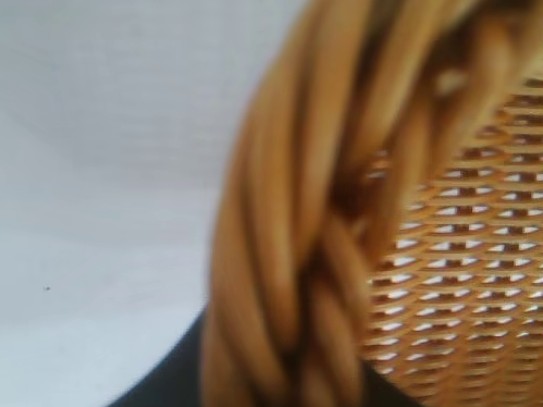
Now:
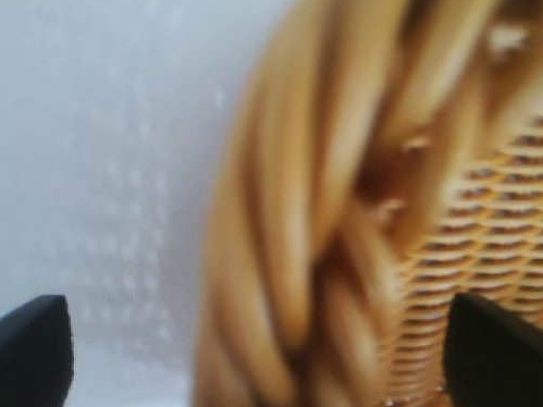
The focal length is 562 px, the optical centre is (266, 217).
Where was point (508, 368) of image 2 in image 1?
on the gripper
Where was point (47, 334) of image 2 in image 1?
on the gripper
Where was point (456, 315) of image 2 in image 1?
on the gripper
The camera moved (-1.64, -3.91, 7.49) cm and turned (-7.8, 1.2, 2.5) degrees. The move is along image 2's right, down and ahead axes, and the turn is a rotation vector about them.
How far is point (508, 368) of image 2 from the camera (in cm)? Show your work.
Match in image 1: it moves with the camera, so can't triangulate
Depth ≈ 9.9 cm
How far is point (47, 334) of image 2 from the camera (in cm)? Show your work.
Match in image 1: it moves with the camera, so can't triangulate
Depth ≈ 11.1 cm
